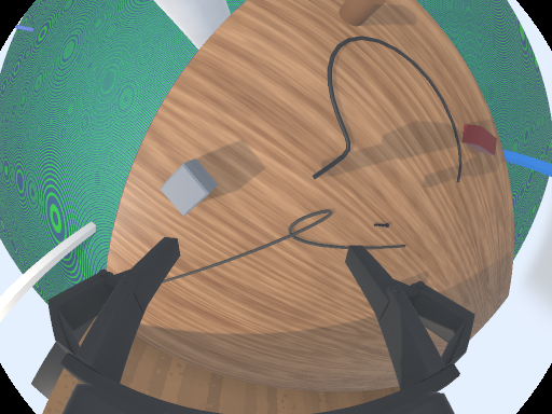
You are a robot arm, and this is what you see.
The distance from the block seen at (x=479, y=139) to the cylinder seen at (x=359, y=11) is 188 millimetres.
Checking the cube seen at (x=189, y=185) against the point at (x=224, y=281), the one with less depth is the cube seen at (x=189, y=185).
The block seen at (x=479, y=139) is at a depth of 130 millimetres.
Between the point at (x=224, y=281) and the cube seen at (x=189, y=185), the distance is 122 millimetres.
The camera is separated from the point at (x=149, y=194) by 167 millimetres.
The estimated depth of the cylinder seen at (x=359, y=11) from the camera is 93 millimetres.
